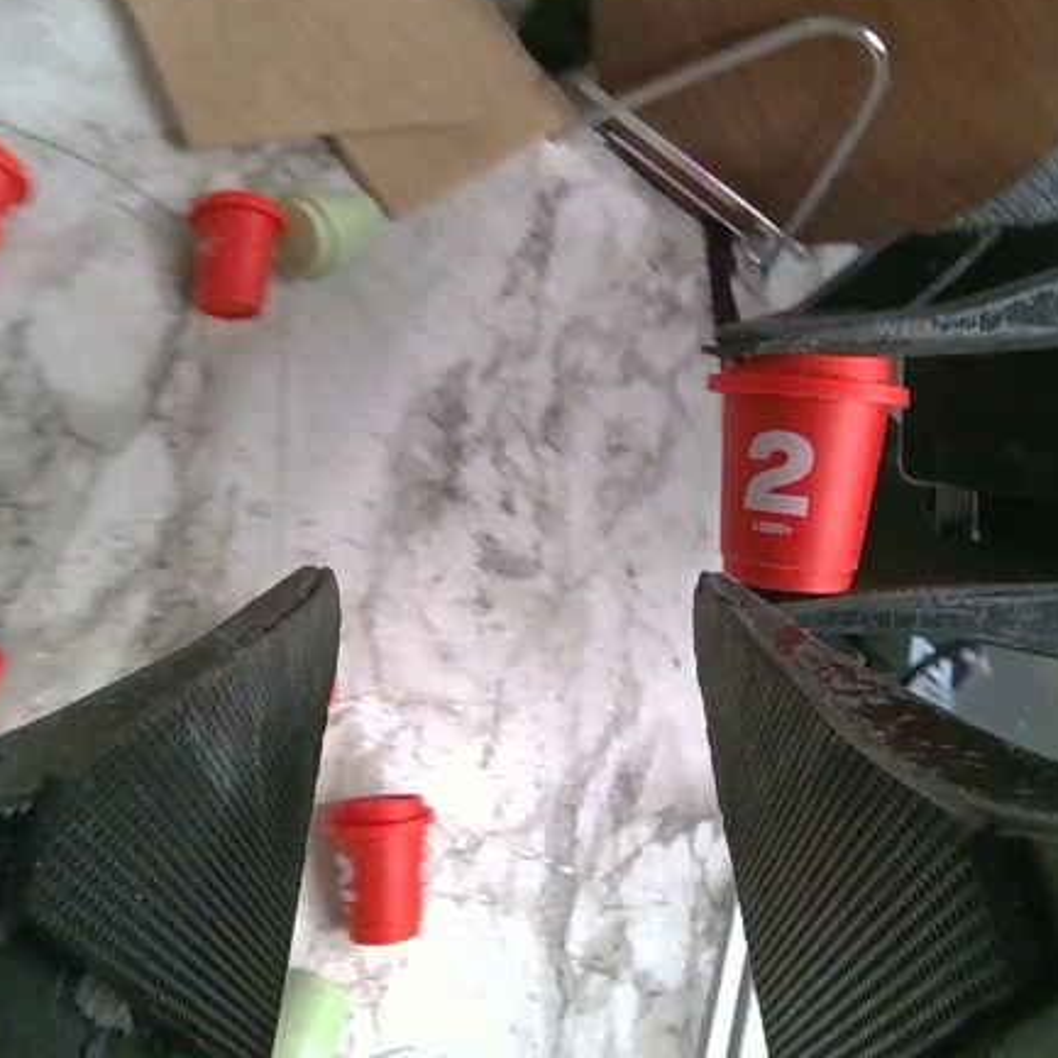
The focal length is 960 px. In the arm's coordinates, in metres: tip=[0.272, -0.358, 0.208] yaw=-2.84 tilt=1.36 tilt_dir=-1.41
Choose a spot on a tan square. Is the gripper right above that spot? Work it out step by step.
Tan square: pixel (277, 37)
Where the gripper would land: (154, 761)
Error right in the picture ~ -0.004 m
Error up in the picture ~ 0.302 m
Picture right, in the arm's axes = (cos(yaw), sin(yaw)) = (cos(-2.84), sin(-2.84)) = (-0.955, -0.297)
Picture up, in the arm's axes = (-sin(yaw), cos(yaw)) = (0.297, -0.955)
Move = error right * picture right + error up * picture up = -0.004 * (-0.955, -0.297) + 0.302 * (0.297, -0.955) = (0.094, -0.287) m
Goal = tip + move = (0.272, -0.358) + (0.094, -0.287) = (0.366, -0.645) m
Length of the move = sqrt(0.094**2 + (-0.287)**2) = 0.302 m
Lined up (within 0.02 m)? 0.302 >= 0.02, so no
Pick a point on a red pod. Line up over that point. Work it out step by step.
Red pod: pixel (805, 421)
Where the gripper would land: (154, 761)
Error right in the picture ~ 0.049 m
Error up in the picture ~ 0.032 m
Picture right, in the arm's axes = (cos(yaw), sin(yaw)) = (cos(-2.84), sin(-2.84)) = (-0.955, -0.297)
Picture up, in the arm's axes = (-sin(yaw), cos(yaw)) = (0.297, -0.955)
Move = error right * picture right + error up * picture up = 0.049 * (-0.955, -0.297) + 0.032 * (0.297, -0.955) = (-0.037, -0.045) m
Goal = tip + move = (0.272, -0.358) + (-0.037, -0.045) = (0.235, -0.403) m
Length of the move = sqrt((-0.037)**2 + (-0.045)**2) = 0.058 m
Lined up already (within 0.02 m)? 0.058 >= 0.02, so no
